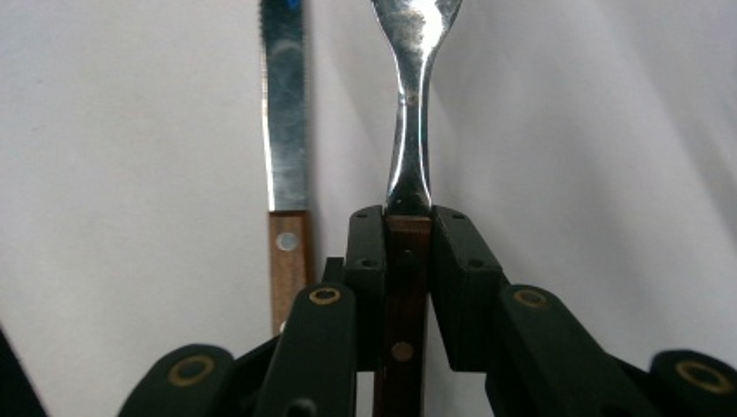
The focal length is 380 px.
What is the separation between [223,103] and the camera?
127 millimetres

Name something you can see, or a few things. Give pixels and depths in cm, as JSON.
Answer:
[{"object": "knife", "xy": [285, 138], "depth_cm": 12.3}, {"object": "fork", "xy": [409, 131], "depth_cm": 9.5}]

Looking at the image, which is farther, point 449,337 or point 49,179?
point 49,179

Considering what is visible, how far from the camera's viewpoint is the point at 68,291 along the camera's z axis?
0.128 meters

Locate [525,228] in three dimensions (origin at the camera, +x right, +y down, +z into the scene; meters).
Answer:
(0.052, 0.007, 0.124)

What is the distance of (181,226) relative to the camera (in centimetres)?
12.7

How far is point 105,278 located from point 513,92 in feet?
0.496

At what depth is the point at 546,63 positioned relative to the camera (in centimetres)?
12.4

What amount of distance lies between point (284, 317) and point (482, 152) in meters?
0.084

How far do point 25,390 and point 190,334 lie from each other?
0.060 meters

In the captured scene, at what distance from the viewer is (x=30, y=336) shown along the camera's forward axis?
12.9cm

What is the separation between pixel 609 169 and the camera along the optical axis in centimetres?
12.3

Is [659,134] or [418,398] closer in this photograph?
[418,398]

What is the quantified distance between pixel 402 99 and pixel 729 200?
0.116 meters

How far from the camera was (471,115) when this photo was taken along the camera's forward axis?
125 millimetres

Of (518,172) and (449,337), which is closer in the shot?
(449,337)

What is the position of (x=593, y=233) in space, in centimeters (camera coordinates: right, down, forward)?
(7.4, 0.8, 12.4)

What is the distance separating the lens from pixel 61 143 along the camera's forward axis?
0.421ft
